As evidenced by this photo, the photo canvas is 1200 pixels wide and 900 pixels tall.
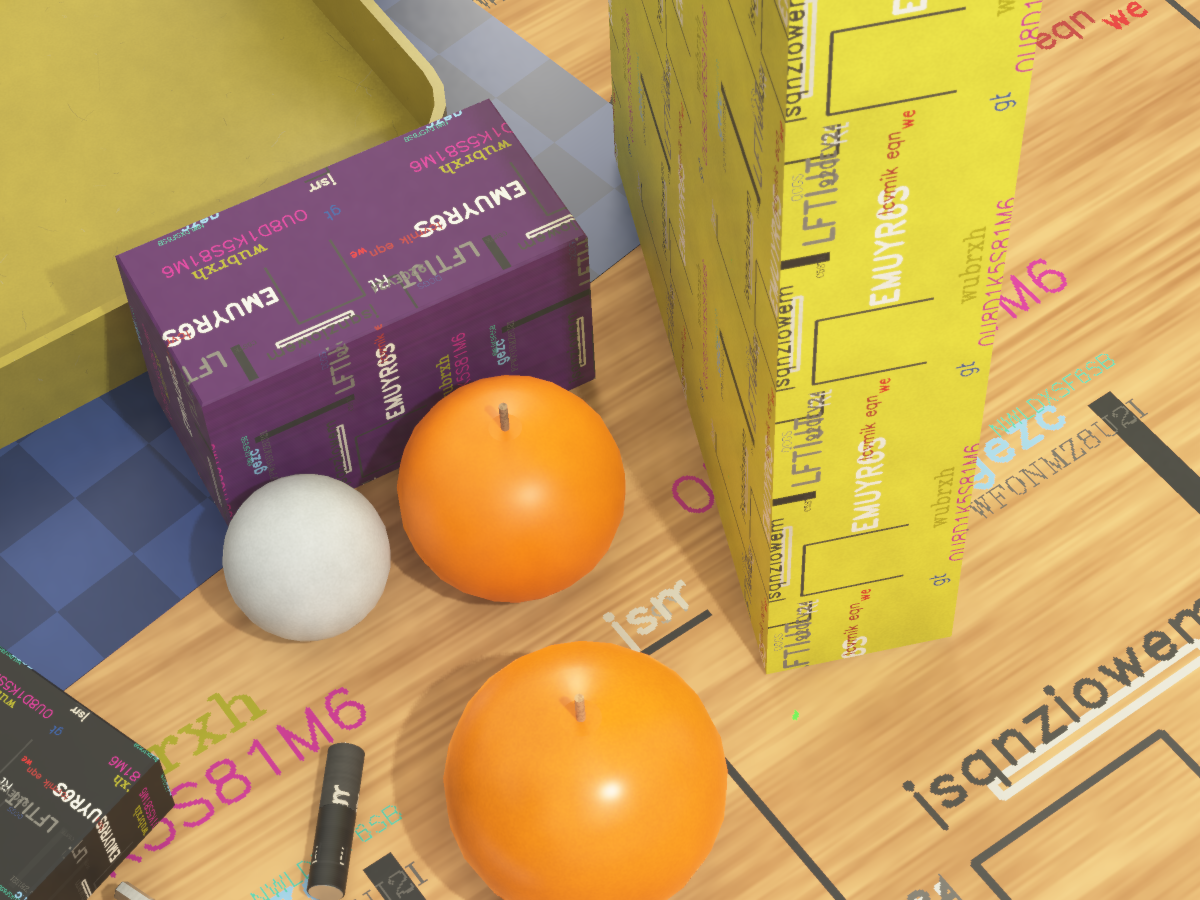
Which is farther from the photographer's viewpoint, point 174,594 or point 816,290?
point 174,594

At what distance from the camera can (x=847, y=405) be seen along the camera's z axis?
67.2cm

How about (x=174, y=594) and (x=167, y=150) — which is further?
(x=167, y=150)

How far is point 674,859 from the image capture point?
0.692 meters

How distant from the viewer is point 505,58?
36.04 inches

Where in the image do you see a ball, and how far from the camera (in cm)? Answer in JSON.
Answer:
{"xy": [306, 557], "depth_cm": 74.9}

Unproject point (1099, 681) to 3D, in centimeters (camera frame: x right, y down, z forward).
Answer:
(14.3, 6.6, 76.9)

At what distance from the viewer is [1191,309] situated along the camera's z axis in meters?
0.845

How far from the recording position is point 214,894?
73.9 cm

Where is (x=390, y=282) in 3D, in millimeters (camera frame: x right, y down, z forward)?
(-60, -48, 771)

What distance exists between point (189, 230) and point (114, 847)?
18.0cm

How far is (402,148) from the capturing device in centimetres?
80.0

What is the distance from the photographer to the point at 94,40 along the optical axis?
0.922 m

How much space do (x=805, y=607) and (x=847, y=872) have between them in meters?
0.073

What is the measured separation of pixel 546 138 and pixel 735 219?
0.766 ft

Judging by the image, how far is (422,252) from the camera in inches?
30.58

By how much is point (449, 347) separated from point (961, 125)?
0.231 metres
